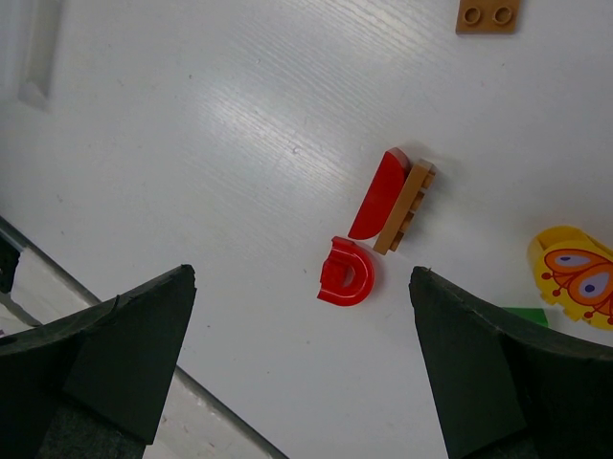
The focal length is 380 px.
Express the red wedge's location in a fingertip-centered frame whose axes match the camera (x forward, y left, z up). Units: millimetres.
(92, -49, 40)
Could you work out the 3D offset from the gripper's fingertips to the red arch? Three numbers please, in millimetres, along the camera axes: x forward, y left, z up.
(141, -31, -17)
